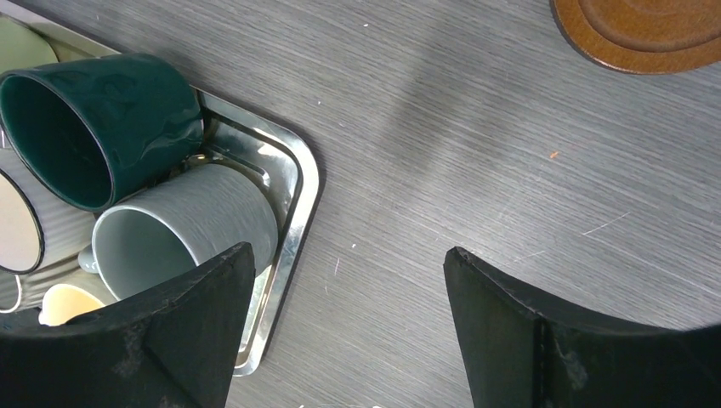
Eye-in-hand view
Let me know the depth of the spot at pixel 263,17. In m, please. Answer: 0.244
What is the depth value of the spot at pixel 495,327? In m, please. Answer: 0.097
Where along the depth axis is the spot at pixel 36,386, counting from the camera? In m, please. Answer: 0.052
